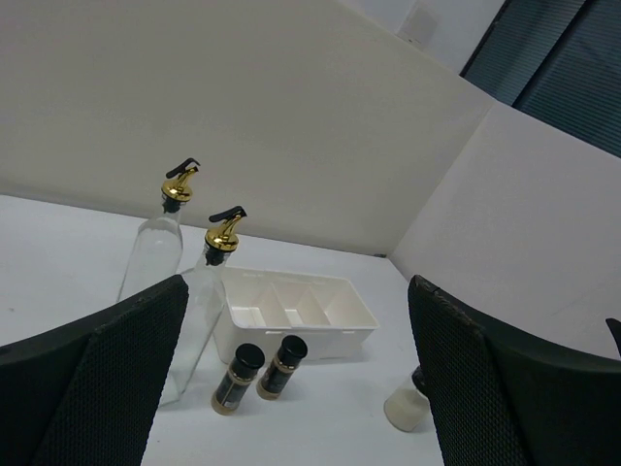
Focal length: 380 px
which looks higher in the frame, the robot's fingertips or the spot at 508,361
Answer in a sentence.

The robot's fingertips are higher in the frame.

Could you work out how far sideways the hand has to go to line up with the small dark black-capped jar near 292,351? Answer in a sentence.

Measured left/right from the fingertips, the small dark black-capped jar near 292,351 sits 20 mm left.

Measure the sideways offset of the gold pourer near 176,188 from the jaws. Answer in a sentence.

Seen from the wrist camera, the gold pourer near 176,188 is offset from the fingertips by 148 mm left.

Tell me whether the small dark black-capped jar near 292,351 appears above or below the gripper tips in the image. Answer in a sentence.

The small dark black-capped jar near 292,351 appears below the gripper tips in the image.

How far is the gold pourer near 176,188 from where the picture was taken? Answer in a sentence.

The gold pourer near 176,188 is at a depth of 429 mm.

